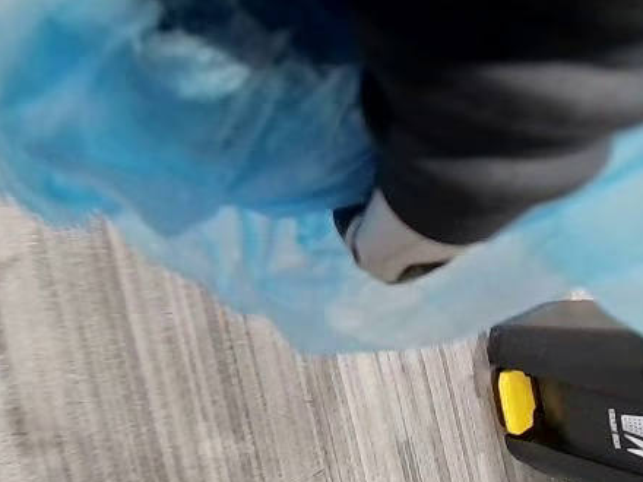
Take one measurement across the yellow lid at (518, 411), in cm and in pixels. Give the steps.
Physical size: about 12.8 cm
Edge pixels: (512, 371), (522, 433)
Apparent size = sqrt((522 - 512)^2 + (433 - 371)^2) = 63 px
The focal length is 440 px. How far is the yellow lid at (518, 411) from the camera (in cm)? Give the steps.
Distance from the camera = focal length * physical size / apparent size = 440 * 12.8 / 63 = 89.4 cm
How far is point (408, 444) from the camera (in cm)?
81.6
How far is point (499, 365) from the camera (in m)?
0.916
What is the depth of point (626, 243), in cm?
11.8
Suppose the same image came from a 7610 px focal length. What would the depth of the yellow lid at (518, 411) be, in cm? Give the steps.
Distance from the camera = focal length * physical size / apparent size = 7610 * 12.8 / 63 = 1546.2 cm
